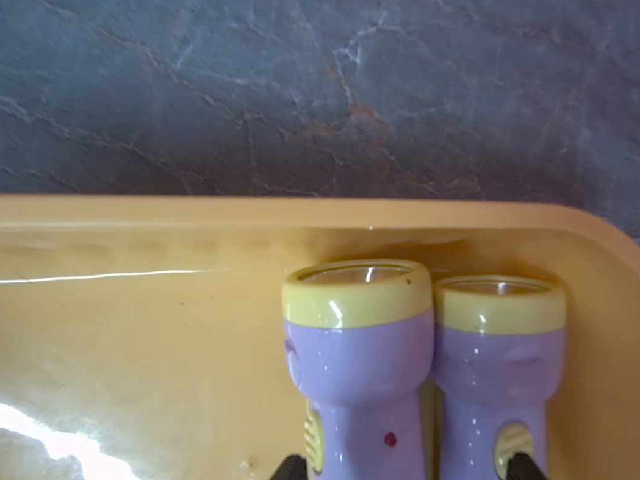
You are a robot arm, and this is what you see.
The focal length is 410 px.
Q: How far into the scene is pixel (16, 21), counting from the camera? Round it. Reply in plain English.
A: Its depth is about 6 inches.
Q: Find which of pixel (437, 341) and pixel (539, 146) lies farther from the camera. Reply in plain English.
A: Pixel (539, 146).
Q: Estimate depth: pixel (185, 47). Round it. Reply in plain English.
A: That's 6 inches.
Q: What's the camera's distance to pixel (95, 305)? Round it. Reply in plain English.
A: The camera is 6 inches from pixel (95, 305).
